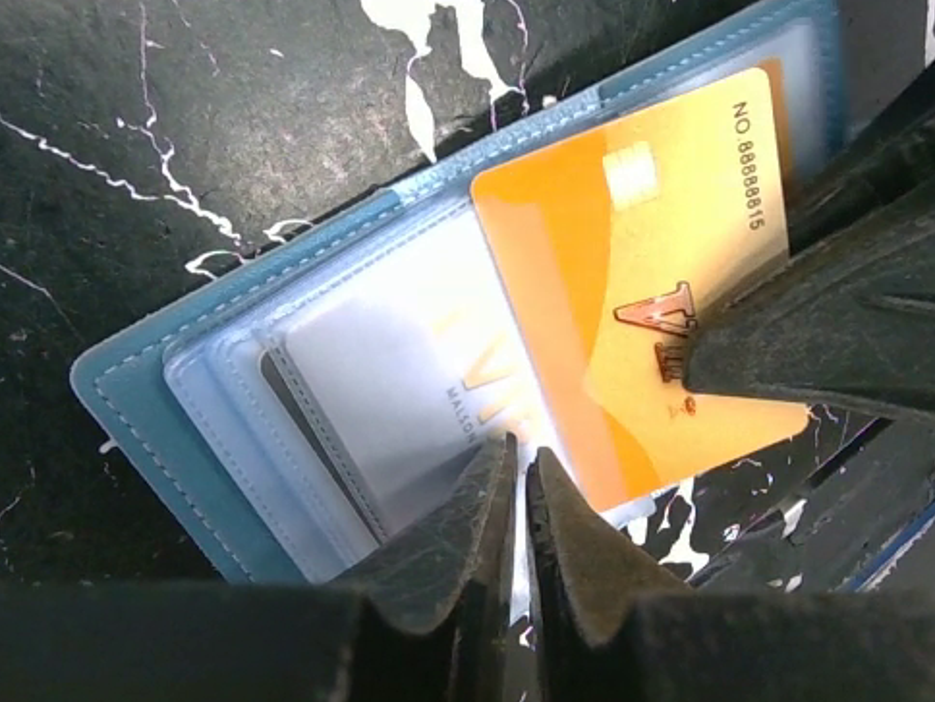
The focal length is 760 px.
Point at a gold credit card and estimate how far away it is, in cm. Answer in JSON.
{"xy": [621, 227], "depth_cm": 13.6}
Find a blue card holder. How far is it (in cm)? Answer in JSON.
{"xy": [174, 387], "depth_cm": 11.5}
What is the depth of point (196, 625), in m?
0.033
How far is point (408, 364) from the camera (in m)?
0.132
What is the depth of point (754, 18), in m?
0.149
